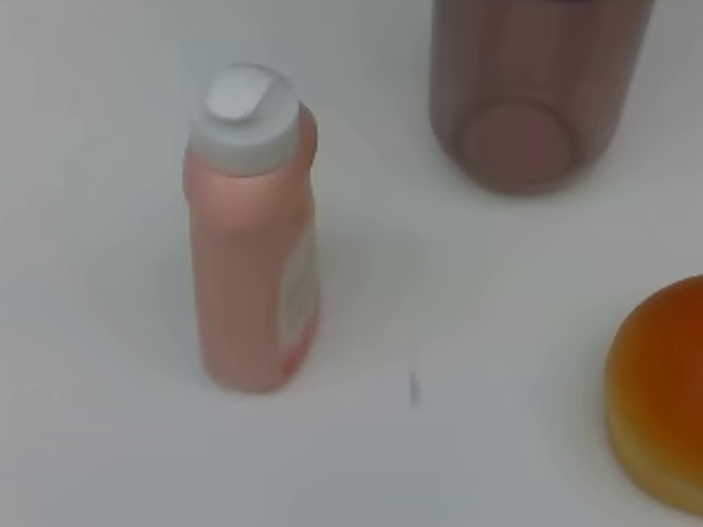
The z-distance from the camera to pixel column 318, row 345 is 0.429 metres.
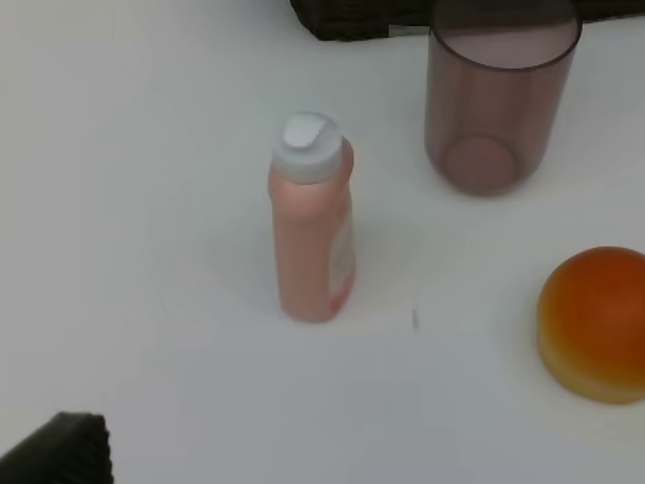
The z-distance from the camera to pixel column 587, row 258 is 0.388 metres.
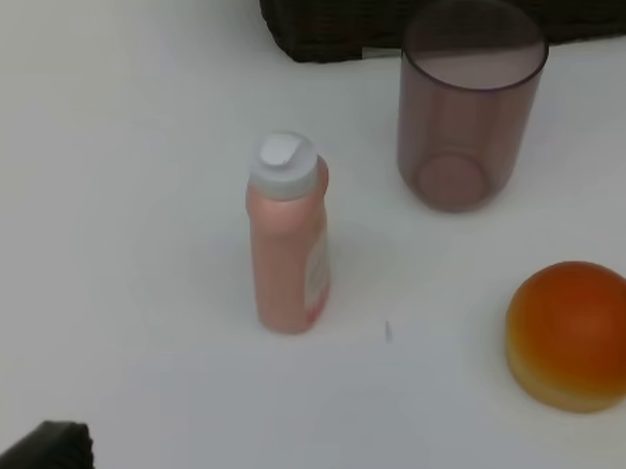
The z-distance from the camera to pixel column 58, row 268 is 0.442 metres.
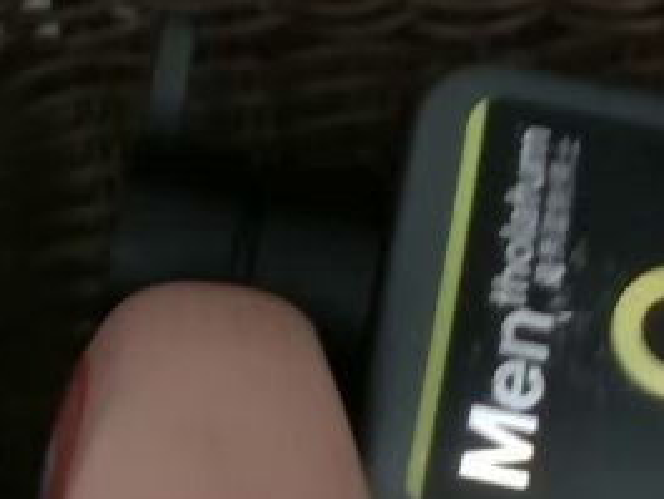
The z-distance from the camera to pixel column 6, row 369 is 0.225 metres.
